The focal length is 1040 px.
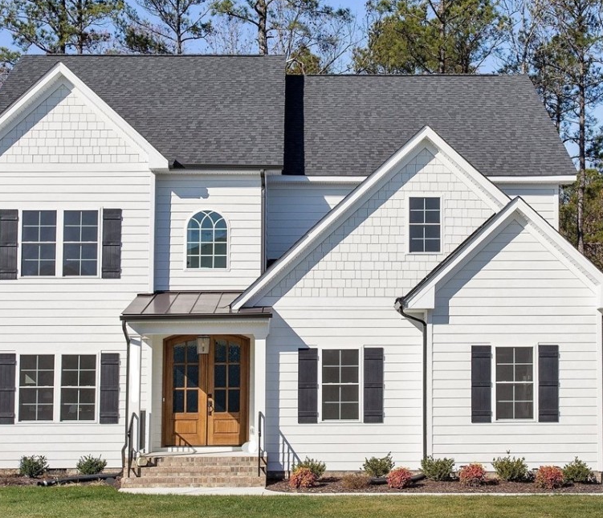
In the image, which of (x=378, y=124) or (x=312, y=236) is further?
(x=378, y=124)

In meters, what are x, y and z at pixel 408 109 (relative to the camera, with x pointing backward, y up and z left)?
(-24.29, 3.50, -2.50)

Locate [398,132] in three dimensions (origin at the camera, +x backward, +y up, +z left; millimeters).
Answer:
(-23545, 2879, -2204)

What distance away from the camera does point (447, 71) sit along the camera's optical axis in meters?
36.5

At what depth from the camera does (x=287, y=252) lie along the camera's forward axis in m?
19.5

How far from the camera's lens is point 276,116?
2268cm

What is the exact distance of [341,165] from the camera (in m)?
22.4

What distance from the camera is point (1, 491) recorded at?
18.0 metres

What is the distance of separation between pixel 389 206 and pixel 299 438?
189 inches

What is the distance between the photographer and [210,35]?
1537 inches

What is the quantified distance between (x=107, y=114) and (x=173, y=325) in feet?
15.3

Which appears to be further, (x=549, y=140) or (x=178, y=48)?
(x=178, y=48)

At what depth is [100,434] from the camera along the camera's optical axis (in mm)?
20347

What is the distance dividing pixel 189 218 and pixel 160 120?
273cm

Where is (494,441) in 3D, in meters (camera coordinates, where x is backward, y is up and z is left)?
(-19.12, -3.35, -3.54)

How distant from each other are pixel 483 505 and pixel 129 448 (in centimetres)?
679

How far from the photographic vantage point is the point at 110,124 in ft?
68.9

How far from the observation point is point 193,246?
21266 millimetres

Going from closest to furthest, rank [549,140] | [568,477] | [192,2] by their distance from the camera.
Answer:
1. [568,477]
2. [549,140]
3. [192,2]

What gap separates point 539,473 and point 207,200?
8.45 meters

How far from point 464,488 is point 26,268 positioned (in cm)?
952

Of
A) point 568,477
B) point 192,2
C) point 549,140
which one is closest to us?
point 568,477

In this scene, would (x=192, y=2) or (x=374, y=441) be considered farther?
(x=192, y=2)
